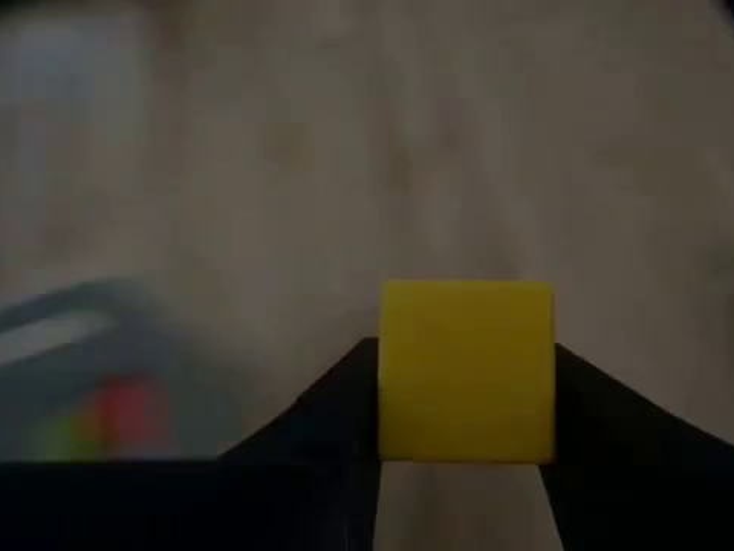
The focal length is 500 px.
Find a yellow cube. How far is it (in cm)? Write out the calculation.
Location: (465, 329)
Endpoints: (465, 460), (468, 281)
Size in pixels = sqrt((468 - 465)**2 + (460 - 281)**2) = 179 px
True size ~ 2.9 cm
Depth = focal length * true size / size in pixels = 500 * 2.9 / 179 = 8.1 cm
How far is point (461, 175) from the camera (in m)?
0.254
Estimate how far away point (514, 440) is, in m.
0.077
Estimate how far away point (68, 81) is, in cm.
35.4
